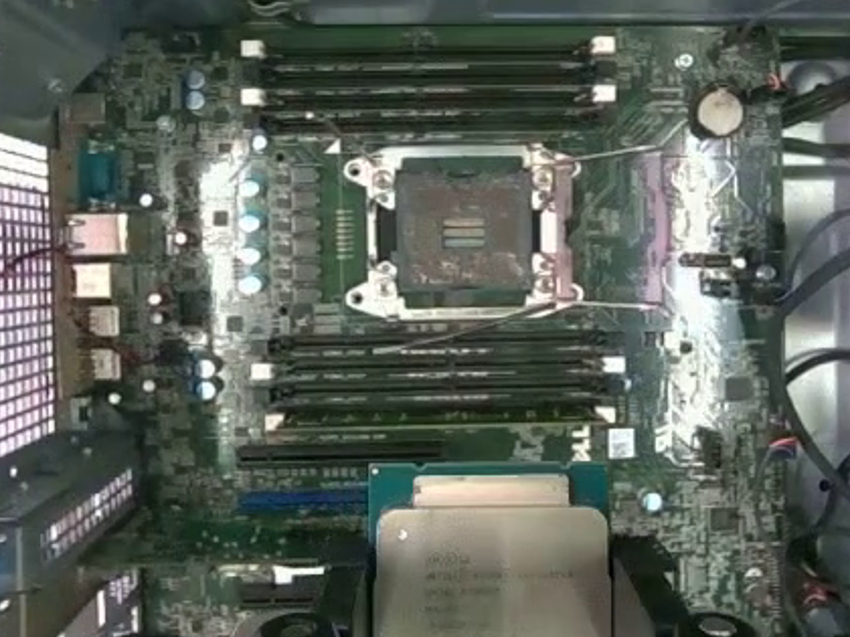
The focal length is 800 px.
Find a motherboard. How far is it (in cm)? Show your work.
Pixel: (361, 245)
Endpoints: (79, 338), (759, 338)
Size in pixels = 759 - 79 = 680 px
Actual size ≈ 29.6 cm
Depth = focal length * actual size / size in pixels = 800 * 29.6 / 680 = 34.8 cm
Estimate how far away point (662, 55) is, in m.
0.358
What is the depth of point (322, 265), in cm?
35.3
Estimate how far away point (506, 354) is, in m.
0.354
